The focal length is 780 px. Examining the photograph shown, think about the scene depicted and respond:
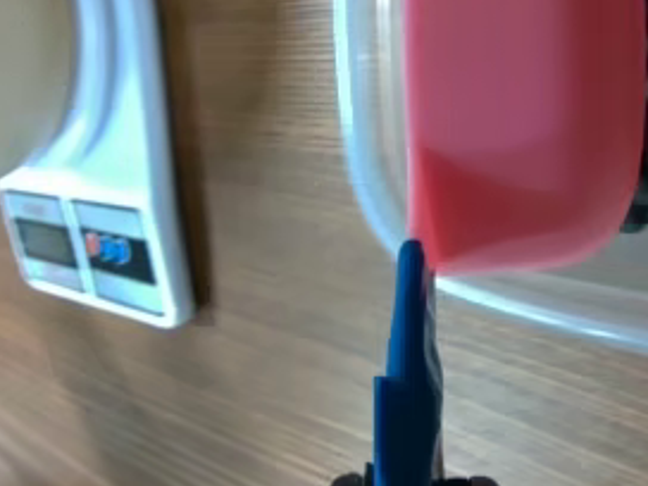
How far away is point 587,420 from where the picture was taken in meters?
0.248

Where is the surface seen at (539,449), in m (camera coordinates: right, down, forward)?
(0.076, 0.073, 0.265)

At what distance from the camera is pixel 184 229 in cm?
38.6

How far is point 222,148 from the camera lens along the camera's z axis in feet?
1.154

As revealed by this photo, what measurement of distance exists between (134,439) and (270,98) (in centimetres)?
24.3

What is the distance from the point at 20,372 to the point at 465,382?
1.265ft

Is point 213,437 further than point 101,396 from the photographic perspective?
No

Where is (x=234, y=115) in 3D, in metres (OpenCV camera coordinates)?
(-0.037, -0.055, 0.341)

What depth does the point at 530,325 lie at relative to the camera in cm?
25.7

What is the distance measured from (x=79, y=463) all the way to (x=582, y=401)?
0.385m

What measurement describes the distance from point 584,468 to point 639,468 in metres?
0.020

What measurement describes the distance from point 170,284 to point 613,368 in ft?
0.699

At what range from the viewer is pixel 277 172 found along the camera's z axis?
0.330 meters

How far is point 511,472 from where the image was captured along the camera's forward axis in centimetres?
27.6

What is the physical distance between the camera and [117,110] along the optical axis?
1.177ft

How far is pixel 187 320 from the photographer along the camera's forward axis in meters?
0.386

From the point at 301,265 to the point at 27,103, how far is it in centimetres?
12.8

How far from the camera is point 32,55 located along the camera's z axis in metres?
0.318

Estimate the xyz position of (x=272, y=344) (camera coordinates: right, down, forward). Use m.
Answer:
(-0.022, 0.046, 0.358)

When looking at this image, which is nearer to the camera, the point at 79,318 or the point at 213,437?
the point at 213,437
